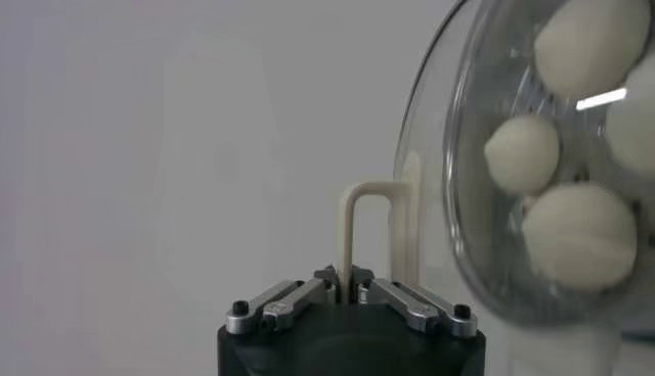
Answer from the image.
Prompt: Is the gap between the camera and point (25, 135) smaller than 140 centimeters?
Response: yes

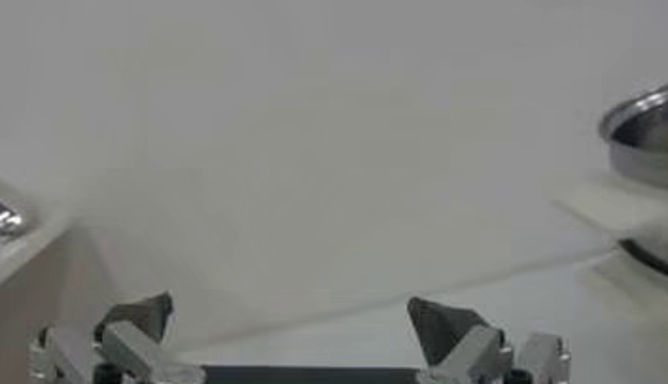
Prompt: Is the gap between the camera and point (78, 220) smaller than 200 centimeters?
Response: yes

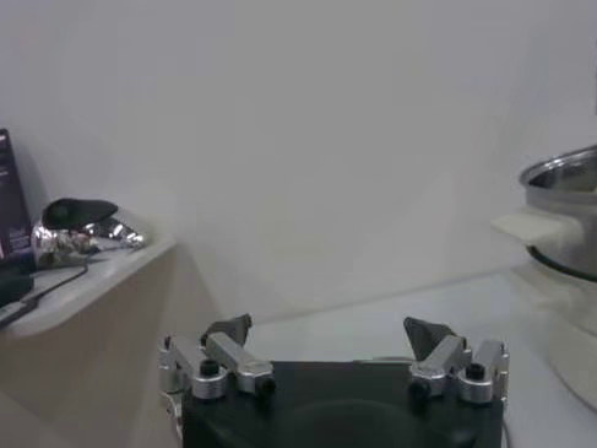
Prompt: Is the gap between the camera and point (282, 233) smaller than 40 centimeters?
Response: no

